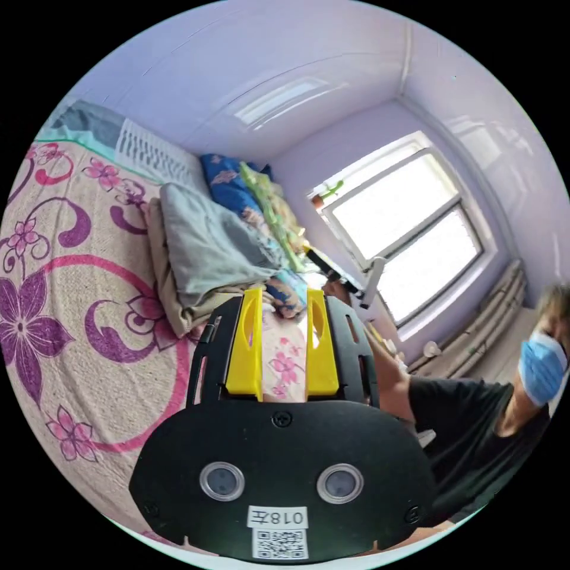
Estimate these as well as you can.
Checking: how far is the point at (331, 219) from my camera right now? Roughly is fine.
About 5 ft.
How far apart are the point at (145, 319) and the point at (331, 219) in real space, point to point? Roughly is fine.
About 5 ft.
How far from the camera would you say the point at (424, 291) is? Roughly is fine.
About 5 ft.
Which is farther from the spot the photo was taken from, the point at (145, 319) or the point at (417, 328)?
The point at (417, 328).
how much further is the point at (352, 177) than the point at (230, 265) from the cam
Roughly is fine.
About 3 ft.
